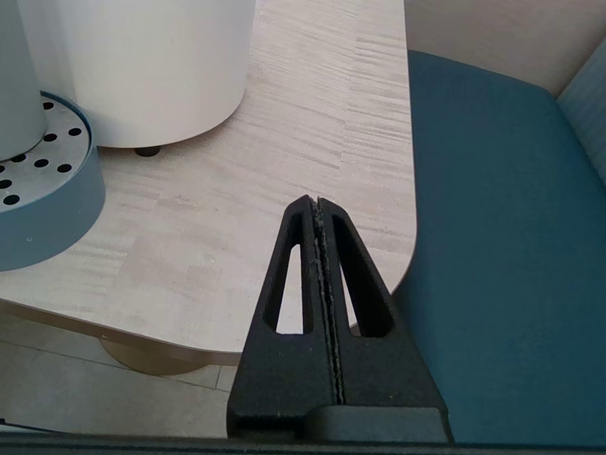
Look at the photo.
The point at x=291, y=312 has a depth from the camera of 244 mm.
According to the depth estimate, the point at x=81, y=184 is 227 mm from the camera.
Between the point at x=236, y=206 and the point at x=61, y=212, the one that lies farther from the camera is the point at x=236, y=206.
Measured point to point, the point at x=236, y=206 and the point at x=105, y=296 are 105 mm apart.
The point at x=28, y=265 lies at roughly 227 mm from the camera.
